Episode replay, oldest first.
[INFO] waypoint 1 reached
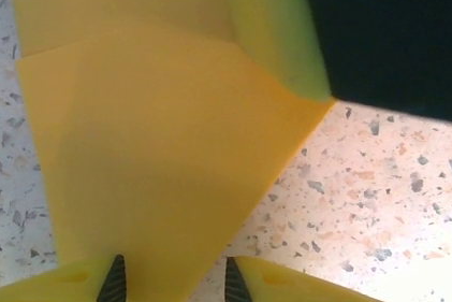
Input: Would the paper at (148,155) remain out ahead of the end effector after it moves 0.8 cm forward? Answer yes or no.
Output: Yes.
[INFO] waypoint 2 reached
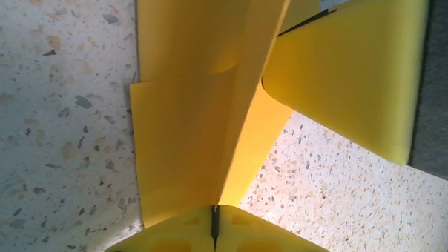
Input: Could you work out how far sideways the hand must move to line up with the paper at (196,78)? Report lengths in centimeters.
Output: Left: 0.7 cm.
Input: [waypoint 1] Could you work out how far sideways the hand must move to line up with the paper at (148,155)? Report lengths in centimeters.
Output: Left: 0.7 cm.
